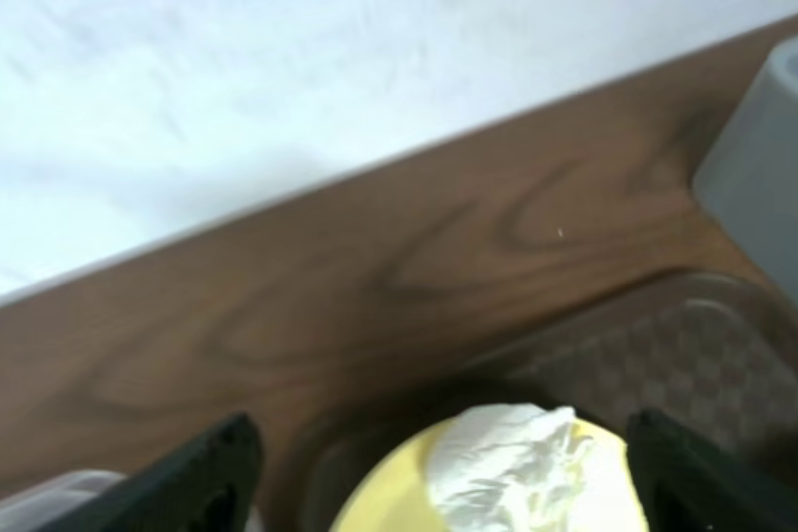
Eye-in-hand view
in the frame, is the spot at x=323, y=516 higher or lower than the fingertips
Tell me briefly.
The spot at x=323, y=516 is lower in the frame.
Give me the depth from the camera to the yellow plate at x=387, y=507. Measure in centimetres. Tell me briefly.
Roughly 23 cm.
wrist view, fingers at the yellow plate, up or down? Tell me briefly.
The answer is down.
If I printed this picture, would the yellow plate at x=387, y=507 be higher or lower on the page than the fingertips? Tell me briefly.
The yellow plate at x=387, y=507 is lower in the picture.
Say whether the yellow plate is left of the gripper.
Yep.
